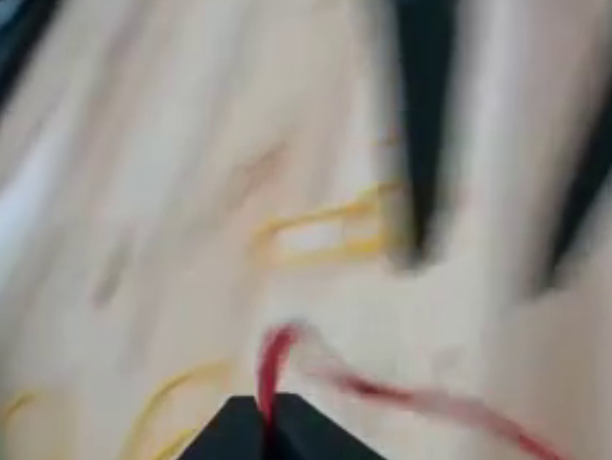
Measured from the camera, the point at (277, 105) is 38.0 cm away.
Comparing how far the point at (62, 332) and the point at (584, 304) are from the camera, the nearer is the point at (584, 304).
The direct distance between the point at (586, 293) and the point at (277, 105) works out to 18.5 cm.
